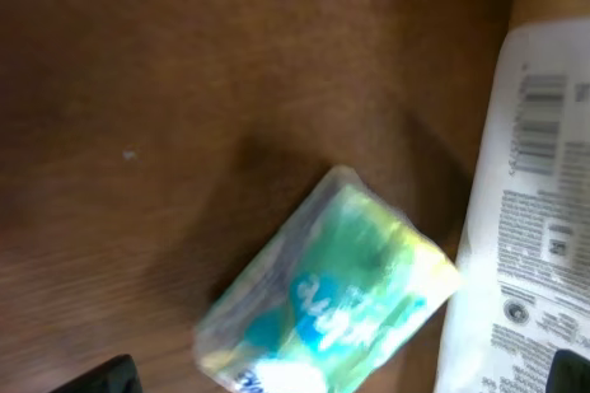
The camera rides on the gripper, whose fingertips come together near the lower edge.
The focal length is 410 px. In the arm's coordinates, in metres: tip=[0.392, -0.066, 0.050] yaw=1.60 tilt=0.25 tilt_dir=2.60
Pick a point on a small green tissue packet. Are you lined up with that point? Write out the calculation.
Small green tissue packet: pixel (350, 279)
Going straight down, the gripper lands at: (332, 328)
Gap right in the picture ≈ 0.005 m
Gap up in the picture ≈ 0.015 m
Picture right, in the arm's axes = (cos(yaw), sin(yaw)) = (cos(1.60), sin(1.60)) = (-0.029, 1.000)
Picture up, in the arm's axes = (-sin(yaw), cos(yaw)) = (-1.000, -0.029)
Move = gap right × picture right + gap up × picture up = 0.005 × (-0.029, 1.000) + 0.015 × (-1.000, -0.029) = (-0.015, 0.005) m
Goal = tip + move = (0.392, -0.066) + (-0.015, 0.005) = (0.377, -0.061) m
Distance to move = √((-0.015)² + 0.005²) = 0.016 m
Lined up (within 0.02 m)? 0.016 < 0.02, so yes
